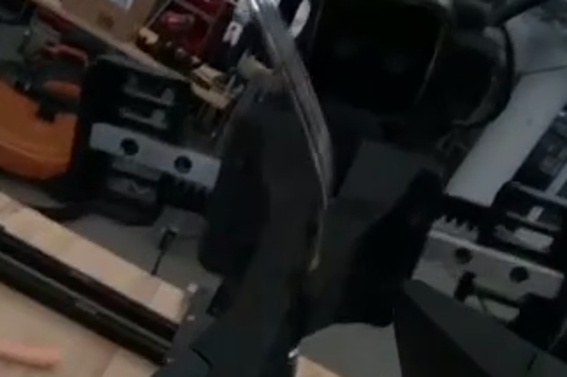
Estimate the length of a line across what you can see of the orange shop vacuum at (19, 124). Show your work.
Physical size ≈ 52.0 cm
Edge pixels: (11, 173), (30, 59)
Size in pixels = sqrt((30 - 11)^2 + (173 - 59)^2) = 116 px
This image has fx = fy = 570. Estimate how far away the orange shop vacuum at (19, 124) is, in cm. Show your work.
Distance = focal length * physical size / size in pixels = 570 * 52.0 / 116 = 255.5 cm
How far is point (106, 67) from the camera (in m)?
0.203
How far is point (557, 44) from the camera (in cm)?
506.0
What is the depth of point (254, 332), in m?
0.079
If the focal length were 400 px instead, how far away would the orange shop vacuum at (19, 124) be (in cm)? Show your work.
Distance = focal length * physical size / size in pixels = 400 * 52.0 / 116 = 179.3 cm
